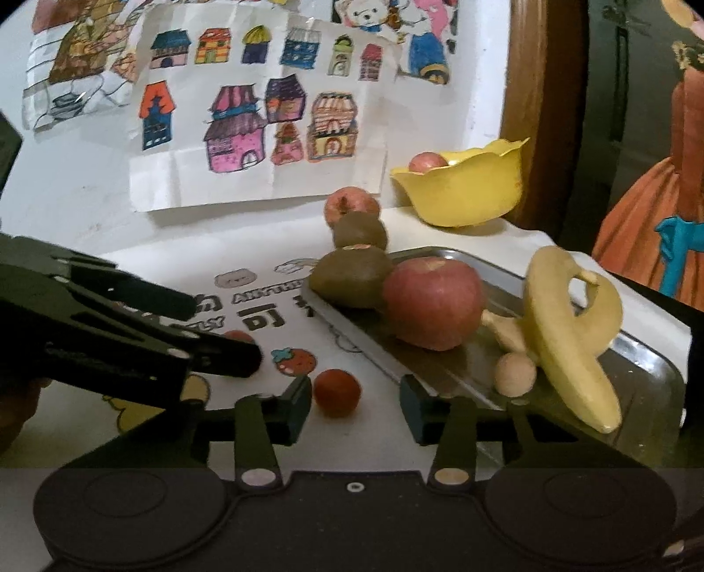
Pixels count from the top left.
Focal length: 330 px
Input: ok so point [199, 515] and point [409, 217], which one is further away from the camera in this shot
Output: Point [409, 217].
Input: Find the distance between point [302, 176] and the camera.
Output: 41.9 centimetres.
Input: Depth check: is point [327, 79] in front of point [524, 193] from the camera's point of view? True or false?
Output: True.
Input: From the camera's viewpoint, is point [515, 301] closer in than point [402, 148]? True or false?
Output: True.
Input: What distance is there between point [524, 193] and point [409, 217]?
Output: 24.0 centimetres.
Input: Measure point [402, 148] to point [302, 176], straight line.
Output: 18.7 centimetres.
